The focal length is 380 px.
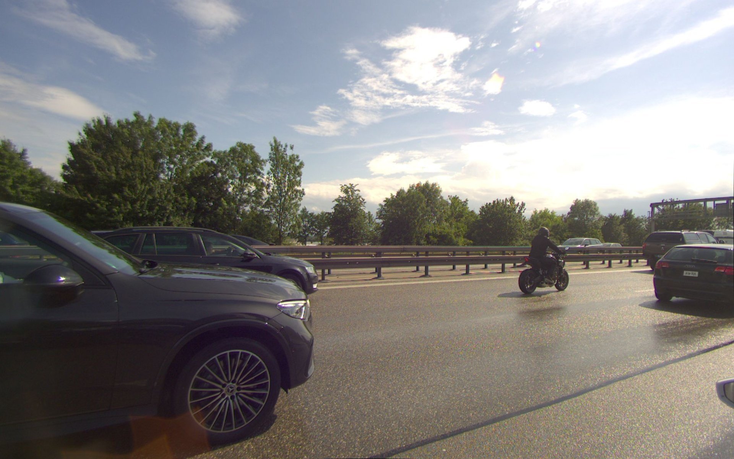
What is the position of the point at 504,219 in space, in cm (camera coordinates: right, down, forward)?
(1790, -168, 5021)

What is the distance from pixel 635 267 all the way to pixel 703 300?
9954mm

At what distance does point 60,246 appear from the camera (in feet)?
11.2

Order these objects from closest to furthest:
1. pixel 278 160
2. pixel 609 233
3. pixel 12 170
pixel 12 170 → pixel 278 160 → pixel 609 233

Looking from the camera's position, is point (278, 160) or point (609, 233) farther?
point (609, 233)

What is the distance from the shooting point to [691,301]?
27.8 ft

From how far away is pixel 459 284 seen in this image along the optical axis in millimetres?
10494

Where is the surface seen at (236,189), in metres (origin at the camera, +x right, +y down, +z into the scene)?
(-12.37, -3.79, 35.01)

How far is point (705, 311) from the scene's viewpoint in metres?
7.68

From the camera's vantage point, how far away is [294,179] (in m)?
38.9

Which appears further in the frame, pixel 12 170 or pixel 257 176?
pixel 257 176

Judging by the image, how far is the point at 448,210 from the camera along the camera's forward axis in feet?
198

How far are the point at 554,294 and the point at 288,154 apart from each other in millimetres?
32070

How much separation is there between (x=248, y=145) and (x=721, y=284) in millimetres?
36419

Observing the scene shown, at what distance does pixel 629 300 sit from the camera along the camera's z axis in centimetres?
866

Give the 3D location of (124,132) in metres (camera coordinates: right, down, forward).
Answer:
(-20.37, -7.97, 31.27)

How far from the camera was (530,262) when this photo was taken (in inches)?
376

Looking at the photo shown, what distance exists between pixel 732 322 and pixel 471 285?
5.21 meters

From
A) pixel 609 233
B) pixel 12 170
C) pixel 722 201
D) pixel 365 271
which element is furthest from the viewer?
pixel 609 233

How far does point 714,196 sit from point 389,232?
52.8 m

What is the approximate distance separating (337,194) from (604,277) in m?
41.5

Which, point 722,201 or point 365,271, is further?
point 722,201

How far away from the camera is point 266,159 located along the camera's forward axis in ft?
123
